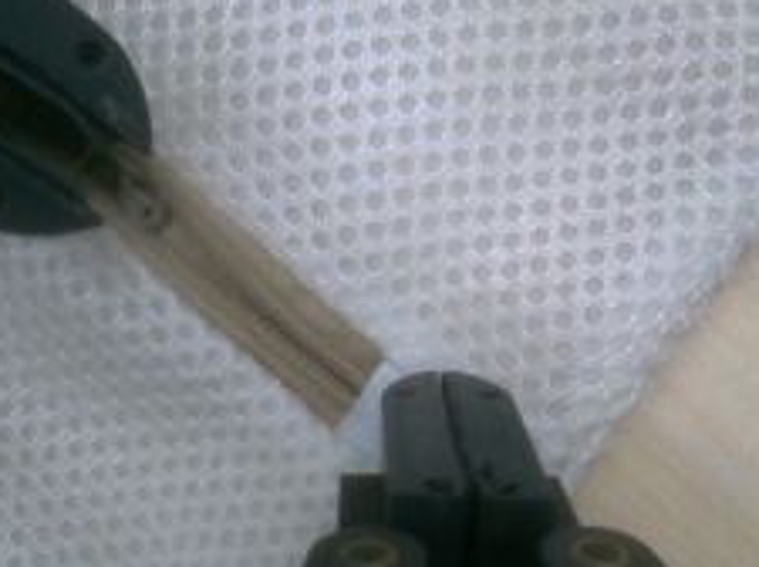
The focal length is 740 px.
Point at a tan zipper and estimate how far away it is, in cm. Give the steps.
Position in the image: (197, 248)
Opposite edges: (119, 178), (360, 395)
Span in pixels = √((360 − 119)² + (395 − 178)²) = 324 px
Real span ≈ 4.9 cm
Distance from the camera = focal length × real span ÷ span in pixels = 740 × 4.9 ÷ 324 = 11.2 cm
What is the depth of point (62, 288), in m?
0.112
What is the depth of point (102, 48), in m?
0.080
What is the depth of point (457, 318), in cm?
10.6
